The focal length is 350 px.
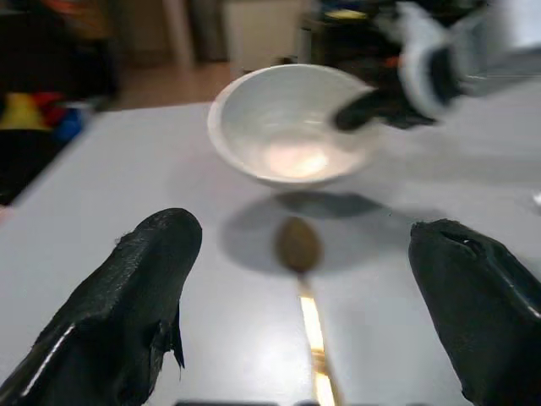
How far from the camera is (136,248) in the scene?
70mm

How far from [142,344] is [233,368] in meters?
0.179

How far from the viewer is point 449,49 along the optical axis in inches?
10.43

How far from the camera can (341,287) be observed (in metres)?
0.279

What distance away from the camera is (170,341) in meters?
0.077

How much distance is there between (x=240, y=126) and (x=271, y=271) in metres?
0.162

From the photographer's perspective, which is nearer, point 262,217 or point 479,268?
point 479,268

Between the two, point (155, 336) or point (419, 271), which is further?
point (419, 271)

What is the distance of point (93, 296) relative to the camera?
0.197 ft

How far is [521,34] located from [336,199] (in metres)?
0.211

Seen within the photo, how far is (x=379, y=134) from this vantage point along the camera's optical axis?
0.332 metres

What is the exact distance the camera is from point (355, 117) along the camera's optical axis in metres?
0.344

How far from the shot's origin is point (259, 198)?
0.384m

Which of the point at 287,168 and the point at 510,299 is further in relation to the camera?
the point at 287,168

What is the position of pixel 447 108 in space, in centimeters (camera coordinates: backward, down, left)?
(-28.4, -7.7, -14.3)

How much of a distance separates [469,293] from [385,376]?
0.174 meters

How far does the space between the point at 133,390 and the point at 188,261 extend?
0.110 ft

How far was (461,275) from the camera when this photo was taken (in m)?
0.076

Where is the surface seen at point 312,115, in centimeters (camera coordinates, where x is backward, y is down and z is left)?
(-39.7, -10.0, -4.4)

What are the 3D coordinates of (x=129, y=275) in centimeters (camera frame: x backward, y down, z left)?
(-6.4, 1.3, 2.7)

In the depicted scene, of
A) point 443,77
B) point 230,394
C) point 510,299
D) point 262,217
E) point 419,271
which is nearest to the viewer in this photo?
point 510,299

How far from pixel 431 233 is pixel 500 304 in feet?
0.082

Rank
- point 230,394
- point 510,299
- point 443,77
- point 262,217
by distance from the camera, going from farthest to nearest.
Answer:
point 262,217
point 443,77
point 230,394
point 510,299
